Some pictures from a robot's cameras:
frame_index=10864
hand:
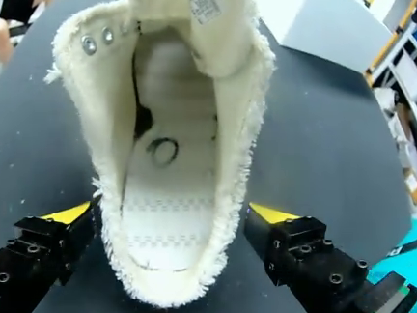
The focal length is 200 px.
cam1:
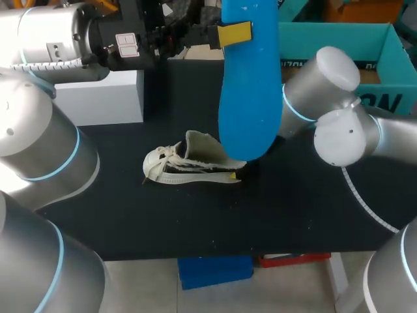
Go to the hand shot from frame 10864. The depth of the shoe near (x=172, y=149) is 15.0 centimetres.
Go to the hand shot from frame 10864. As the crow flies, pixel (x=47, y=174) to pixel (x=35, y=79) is 11.4 centimetres.
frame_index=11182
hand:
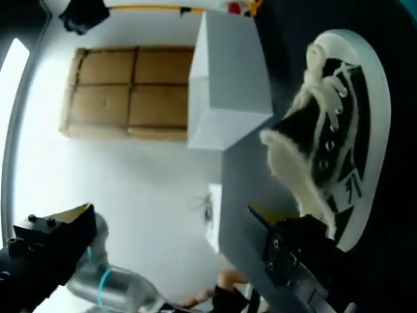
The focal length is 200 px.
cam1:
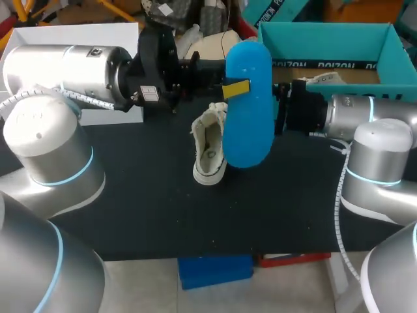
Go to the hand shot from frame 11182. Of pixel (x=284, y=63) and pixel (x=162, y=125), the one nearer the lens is pixel (x=284, y=63).
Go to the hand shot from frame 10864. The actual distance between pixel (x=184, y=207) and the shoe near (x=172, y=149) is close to 4.5 centimetres.
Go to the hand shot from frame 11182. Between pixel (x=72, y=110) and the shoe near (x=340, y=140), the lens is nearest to the shoe near (x=340, y=140).
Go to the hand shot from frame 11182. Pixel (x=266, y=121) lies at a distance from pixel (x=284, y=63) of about 13.4 centimetres.
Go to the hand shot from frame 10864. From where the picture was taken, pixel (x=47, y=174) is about 12.2 centimetres away.
